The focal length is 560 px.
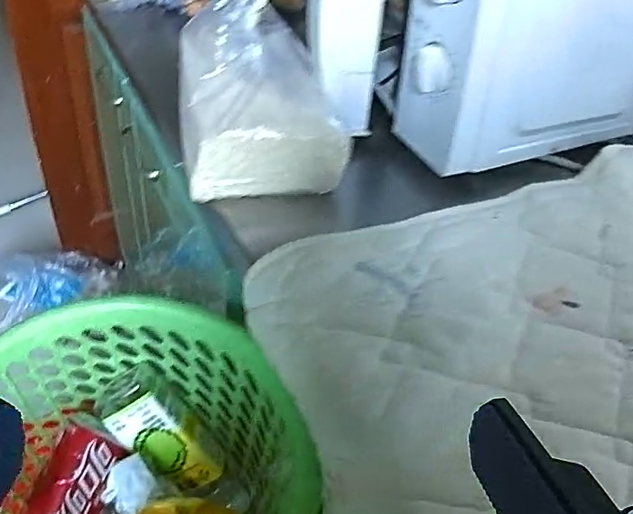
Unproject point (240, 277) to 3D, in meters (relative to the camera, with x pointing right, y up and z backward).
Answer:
(-0.054, -0.015, -0.398)

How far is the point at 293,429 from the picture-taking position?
0.348 meters

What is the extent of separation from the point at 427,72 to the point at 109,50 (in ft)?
1.599

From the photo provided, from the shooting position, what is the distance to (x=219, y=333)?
407 mm

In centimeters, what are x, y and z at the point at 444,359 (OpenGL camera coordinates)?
(7.6, -6.0, -31.8)

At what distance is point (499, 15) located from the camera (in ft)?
1.164

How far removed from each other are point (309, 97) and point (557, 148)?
248 millimetres

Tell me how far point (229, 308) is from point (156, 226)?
1.228 ft

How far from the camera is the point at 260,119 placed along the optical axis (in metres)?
0.397

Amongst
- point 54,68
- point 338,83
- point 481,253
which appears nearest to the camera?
point 481,253

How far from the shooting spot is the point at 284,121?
15.78 inches

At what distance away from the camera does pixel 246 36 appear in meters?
0.427

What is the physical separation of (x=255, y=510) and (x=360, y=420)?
22.4 centimetres

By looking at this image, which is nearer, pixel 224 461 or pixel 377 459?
pixel 377 459

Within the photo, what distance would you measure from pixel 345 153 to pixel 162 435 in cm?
26.5

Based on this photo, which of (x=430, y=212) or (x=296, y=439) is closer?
(x=296, y=439)

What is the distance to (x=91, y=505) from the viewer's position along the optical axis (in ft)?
1.312

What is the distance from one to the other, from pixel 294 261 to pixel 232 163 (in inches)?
3.82

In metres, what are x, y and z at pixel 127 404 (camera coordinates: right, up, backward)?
(-0.148, -0.119, -0.414)

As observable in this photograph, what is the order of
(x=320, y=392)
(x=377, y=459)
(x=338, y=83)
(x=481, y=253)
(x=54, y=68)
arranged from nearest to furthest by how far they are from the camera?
(x=377, y=459), (x=320, y=392), (x=481, y=253), (x=338, y=83), (x=54, y=68)

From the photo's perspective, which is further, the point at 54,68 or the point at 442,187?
the point at 54,68

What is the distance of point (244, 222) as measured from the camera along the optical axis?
40.7 cm

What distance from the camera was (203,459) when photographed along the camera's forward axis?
432 mm
